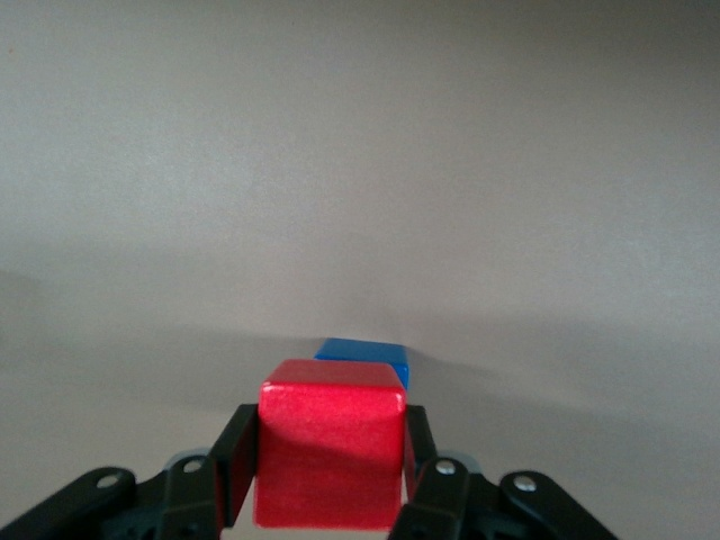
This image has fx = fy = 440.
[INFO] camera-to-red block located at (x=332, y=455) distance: 15 centimetres.
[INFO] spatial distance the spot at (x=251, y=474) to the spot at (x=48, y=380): 21 centimetres.
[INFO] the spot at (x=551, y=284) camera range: 25 centimetres.
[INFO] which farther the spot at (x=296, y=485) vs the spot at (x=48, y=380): The spot at (x=48, y=380).
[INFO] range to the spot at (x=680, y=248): 25 centimetres.
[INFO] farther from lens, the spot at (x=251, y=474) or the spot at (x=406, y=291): The spot at (x=406, y=291).
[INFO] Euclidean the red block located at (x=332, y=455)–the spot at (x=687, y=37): 29 centimetres.
